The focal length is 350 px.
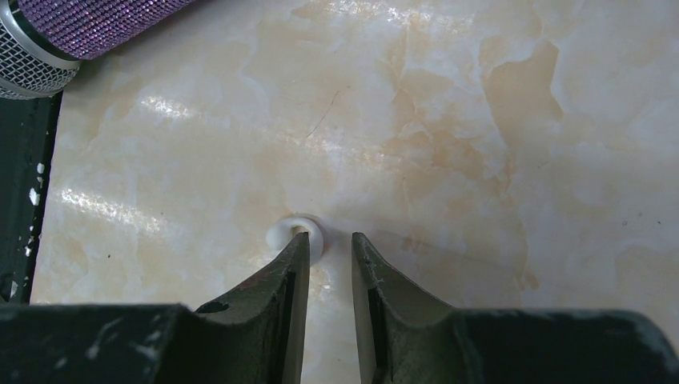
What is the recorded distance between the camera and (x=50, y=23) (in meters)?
0.154

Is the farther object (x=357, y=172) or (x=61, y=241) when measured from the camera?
(x=61, y=241)

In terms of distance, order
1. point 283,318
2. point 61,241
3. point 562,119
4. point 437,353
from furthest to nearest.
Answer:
point 61,241
point 562,119
point 283,318
point 437,353

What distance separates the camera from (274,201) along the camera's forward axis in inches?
6.80

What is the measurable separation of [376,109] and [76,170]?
0.181 metres

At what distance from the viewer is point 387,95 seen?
156mm

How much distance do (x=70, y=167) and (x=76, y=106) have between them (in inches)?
1.42

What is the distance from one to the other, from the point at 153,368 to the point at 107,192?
205 mm

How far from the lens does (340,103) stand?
161 mm

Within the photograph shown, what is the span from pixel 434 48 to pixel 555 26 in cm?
4.7

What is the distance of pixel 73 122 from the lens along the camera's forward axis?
202 millimetres

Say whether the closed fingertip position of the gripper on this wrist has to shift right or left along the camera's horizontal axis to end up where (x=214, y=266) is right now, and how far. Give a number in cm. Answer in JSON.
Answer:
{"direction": "left", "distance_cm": 6.2}

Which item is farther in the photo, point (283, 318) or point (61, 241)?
point (61, 241)

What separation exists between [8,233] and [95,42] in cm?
14.6

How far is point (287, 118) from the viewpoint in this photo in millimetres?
168

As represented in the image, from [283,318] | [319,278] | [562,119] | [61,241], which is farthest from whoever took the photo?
[61,241]

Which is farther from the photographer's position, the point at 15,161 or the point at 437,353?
the point at 15,161

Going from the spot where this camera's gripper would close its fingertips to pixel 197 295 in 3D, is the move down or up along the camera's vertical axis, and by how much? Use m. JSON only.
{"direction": "down", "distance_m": 0.035}

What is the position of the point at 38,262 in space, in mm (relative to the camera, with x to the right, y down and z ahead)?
(-190, 43, 216)

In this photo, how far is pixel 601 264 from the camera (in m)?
0.138

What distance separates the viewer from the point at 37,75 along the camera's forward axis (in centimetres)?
16.9

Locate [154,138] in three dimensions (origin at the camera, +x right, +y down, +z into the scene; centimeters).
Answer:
(-10.2, -3.1, 18.8)

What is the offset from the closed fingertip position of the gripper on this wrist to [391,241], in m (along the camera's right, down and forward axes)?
(0.028, 0.001, 0.010)

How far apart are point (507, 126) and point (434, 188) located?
0.039 m

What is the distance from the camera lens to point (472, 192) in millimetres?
149

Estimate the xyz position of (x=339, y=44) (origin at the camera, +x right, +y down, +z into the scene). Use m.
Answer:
(0.000, -0.070, 0.160)

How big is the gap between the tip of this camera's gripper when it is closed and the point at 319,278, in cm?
2.9
